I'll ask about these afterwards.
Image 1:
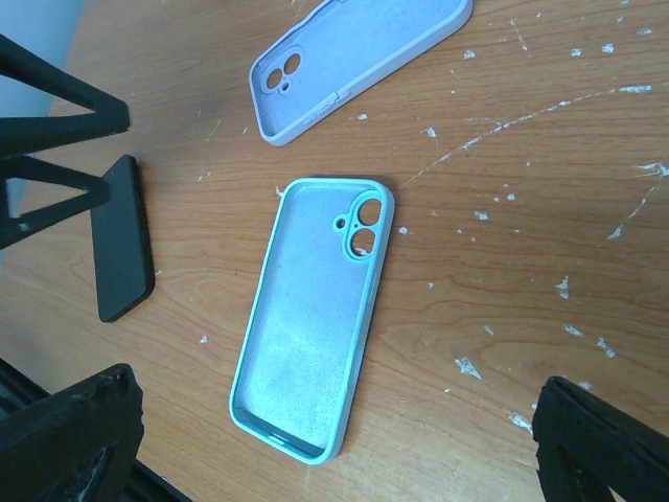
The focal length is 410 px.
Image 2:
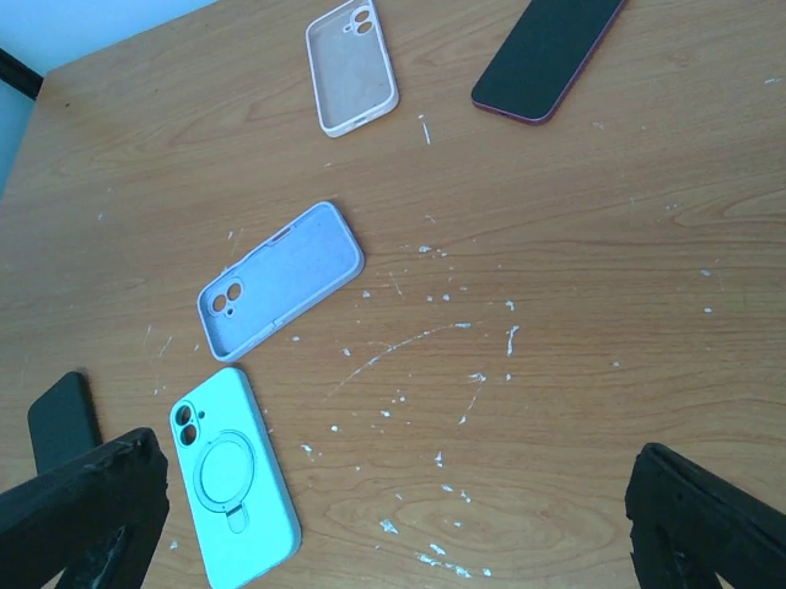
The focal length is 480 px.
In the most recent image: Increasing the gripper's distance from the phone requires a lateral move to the left.
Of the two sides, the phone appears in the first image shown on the left.
